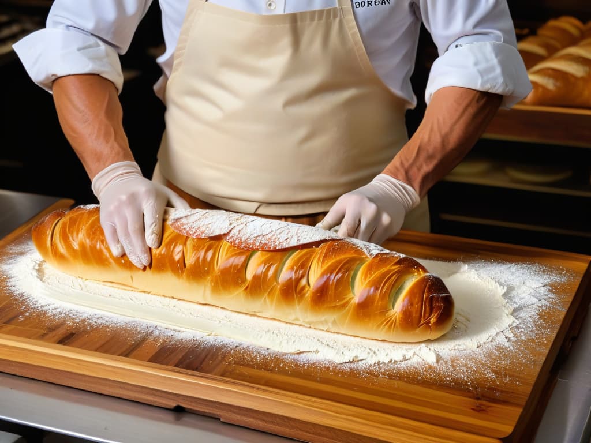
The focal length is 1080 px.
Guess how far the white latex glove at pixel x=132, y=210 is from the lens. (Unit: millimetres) 1723 mm
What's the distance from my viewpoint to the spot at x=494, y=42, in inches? 70.3 in
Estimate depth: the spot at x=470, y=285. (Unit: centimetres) 173.3 cm
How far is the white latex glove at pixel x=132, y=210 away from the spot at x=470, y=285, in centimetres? 55.3 cm
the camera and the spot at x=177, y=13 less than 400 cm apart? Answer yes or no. Yes
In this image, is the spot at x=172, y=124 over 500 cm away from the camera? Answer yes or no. No
